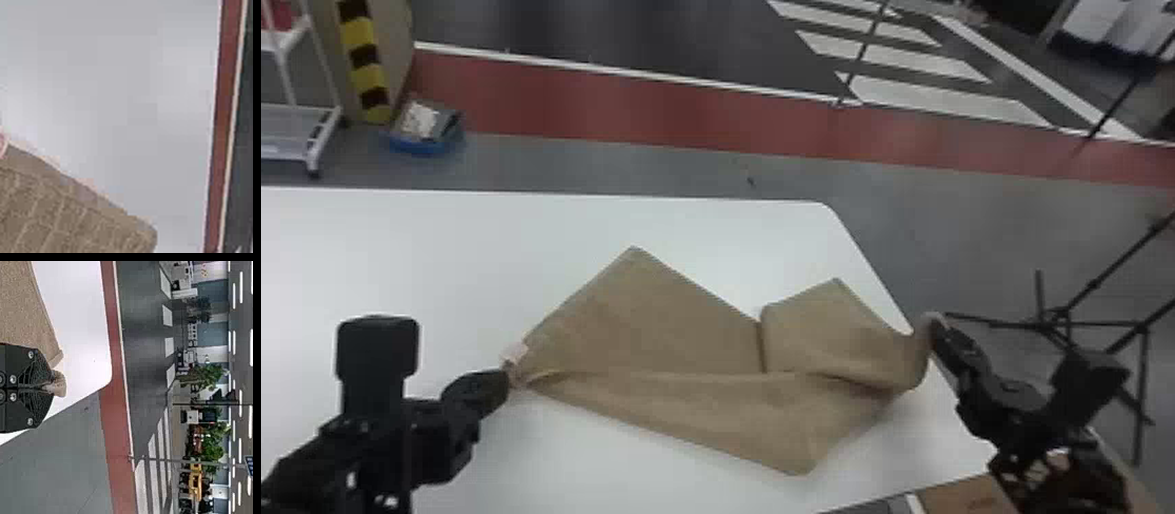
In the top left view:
<question>Is pixel (248, 1) more remote from the camera than pixel (223, 238)? True or false?</question>
<answer>False</answer>
<question>Estimate the camera's range to pixel (238, 53). Answer in m.</question>
<answer>2.97 meters</answer>
<question>Please tell me the depth of pixel (229, 135) as seen from the camera. Answer in m.</question>
<answer>3.19 meters</answer>
<question>How far into the scene is pixel (237, 158), counting from the camera in m?</question>
<answer>3.47 meters</answer>
<question>i need the depth for pixel (218, 190)
Answer in m.</question>
<answer>3.25 meters</answer>
